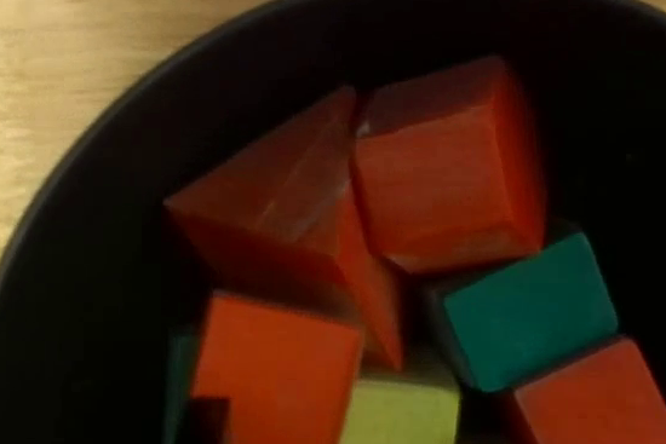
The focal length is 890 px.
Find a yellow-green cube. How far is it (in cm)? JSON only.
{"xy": [397, 442], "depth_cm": 18.4}
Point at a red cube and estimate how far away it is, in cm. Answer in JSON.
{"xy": [608, 442], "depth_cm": 17.9}
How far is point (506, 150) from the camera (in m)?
0.166
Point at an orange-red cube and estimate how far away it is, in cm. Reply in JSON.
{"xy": [282, 391], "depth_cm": 16.0}
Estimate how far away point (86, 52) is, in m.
0.202
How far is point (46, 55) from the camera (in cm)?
20.2
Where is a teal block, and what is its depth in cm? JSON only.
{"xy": [534, 310], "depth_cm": 17.8}
